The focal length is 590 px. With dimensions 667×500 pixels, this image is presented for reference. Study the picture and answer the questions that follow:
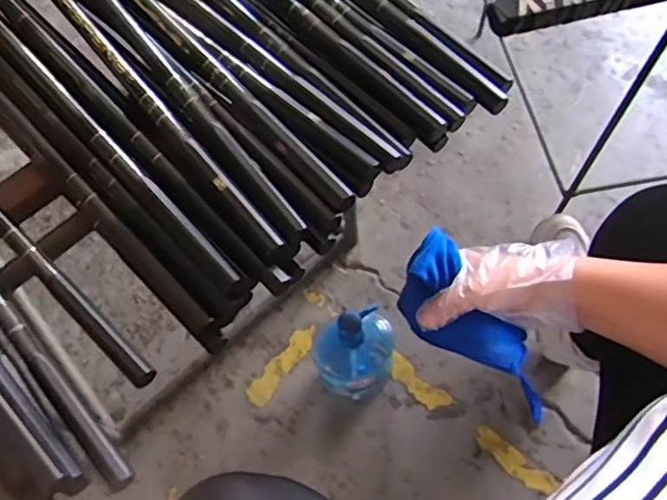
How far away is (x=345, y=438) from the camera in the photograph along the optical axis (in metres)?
0.921

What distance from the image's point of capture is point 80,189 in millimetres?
515

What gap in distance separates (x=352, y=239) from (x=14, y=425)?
2.242ft

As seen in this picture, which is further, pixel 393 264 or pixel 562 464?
pixel 393 264

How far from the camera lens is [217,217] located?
0.464 m

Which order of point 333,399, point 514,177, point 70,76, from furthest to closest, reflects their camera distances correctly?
point 514,177
point 333,399
point 70,76

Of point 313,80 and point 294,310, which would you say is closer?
point 313,80

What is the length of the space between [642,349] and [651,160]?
0.686m

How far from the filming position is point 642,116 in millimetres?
1060

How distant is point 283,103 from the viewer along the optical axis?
50.7cm

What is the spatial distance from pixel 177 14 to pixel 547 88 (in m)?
0.775

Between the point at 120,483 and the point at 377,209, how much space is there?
0.706 meters

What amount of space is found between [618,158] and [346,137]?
29.09 inches

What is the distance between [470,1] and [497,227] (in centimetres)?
49.4

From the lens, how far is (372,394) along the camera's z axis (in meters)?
0.936

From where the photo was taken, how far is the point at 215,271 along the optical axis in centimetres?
46.1

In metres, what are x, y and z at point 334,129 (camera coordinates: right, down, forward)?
(0.001, -0.101, 0.490)

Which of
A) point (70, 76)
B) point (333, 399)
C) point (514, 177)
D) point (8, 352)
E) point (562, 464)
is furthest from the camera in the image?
point (514, 177)

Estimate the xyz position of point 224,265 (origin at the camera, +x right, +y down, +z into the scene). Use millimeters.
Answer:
(-84, 12, 450)

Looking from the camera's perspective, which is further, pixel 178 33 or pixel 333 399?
pixel 333 399

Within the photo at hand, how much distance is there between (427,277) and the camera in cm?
47.9

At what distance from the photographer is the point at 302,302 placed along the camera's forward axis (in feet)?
3.319

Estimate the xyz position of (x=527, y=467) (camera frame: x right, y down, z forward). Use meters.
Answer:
(0.286, 0.321, 0.862)
